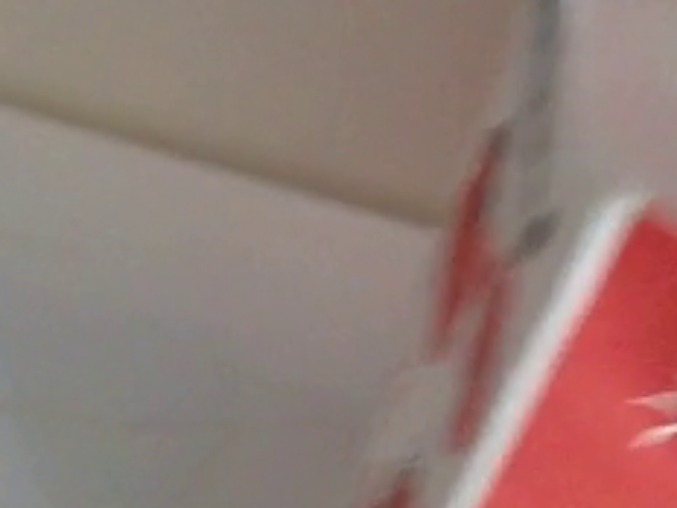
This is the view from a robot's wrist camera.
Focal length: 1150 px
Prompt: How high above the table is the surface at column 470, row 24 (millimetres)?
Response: 106

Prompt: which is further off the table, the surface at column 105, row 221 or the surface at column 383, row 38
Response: surface at column 383, row 38

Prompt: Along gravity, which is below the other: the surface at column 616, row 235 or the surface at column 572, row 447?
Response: surface at column 572, row 447

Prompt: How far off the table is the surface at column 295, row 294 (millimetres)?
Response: 0

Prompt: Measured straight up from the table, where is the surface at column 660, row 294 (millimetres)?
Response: 254

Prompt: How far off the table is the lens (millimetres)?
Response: 345

